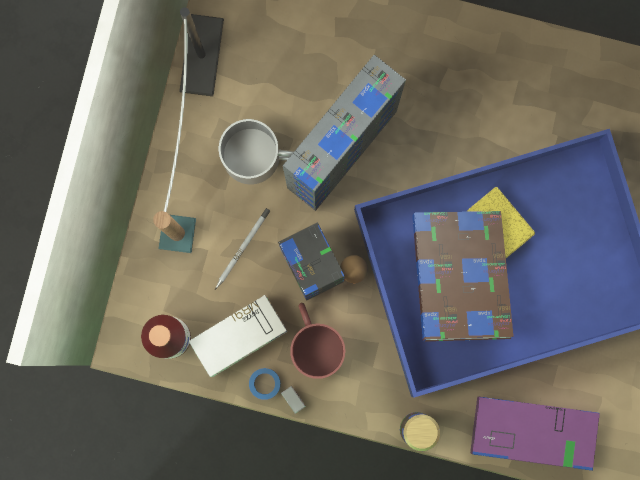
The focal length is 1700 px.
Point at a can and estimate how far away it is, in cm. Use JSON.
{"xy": [419, 431], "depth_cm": 246.4}
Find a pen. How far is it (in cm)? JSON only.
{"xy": [243, 247], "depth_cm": 260.9}
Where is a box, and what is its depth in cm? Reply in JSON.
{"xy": [344, 133], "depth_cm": 232.8}
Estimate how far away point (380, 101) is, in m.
2.33
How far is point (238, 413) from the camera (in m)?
3.46
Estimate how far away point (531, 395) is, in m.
2.60
